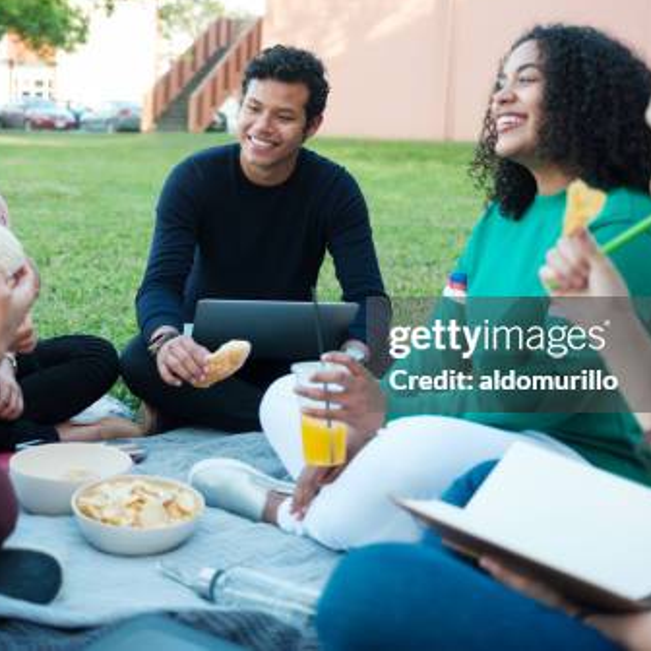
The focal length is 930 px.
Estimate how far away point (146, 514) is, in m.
2.635
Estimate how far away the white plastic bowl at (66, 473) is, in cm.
293.4
